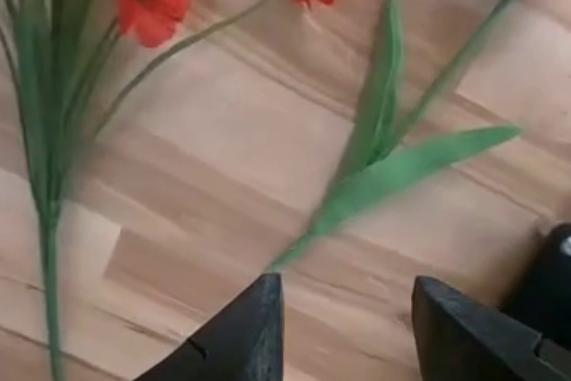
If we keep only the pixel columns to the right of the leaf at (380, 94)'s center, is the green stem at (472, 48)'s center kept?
Yes
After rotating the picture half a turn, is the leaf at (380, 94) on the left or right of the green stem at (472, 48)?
Right
